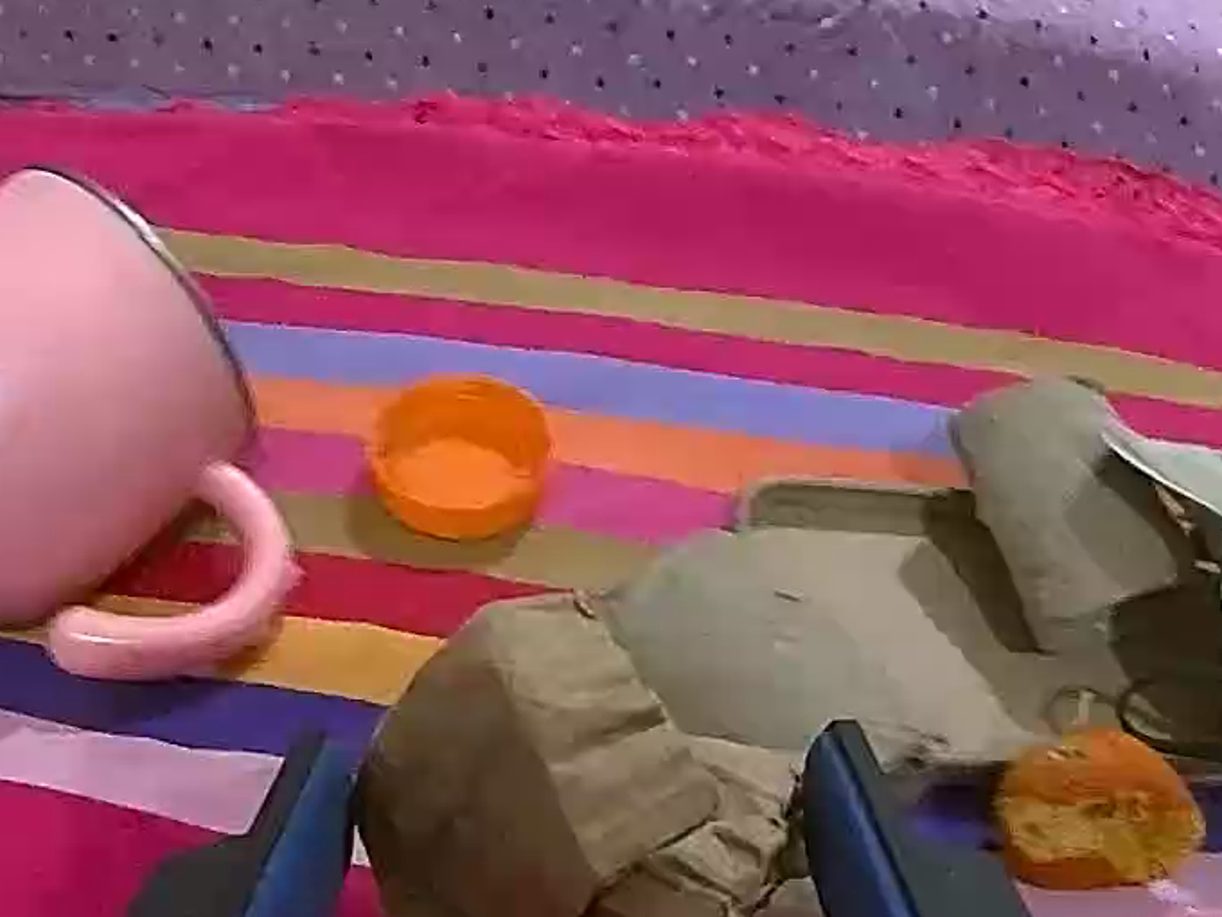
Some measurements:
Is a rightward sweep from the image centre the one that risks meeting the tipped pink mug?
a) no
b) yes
a)
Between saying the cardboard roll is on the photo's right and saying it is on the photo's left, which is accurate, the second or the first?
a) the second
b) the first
b)
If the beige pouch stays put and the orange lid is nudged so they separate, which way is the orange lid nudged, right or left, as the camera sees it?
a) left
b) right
a)
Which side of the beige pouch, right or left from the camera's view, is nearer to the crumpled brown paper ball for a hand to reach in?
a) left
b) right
a)
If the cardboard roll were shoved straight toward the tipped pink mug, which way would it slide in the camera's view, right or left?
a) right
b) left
b)
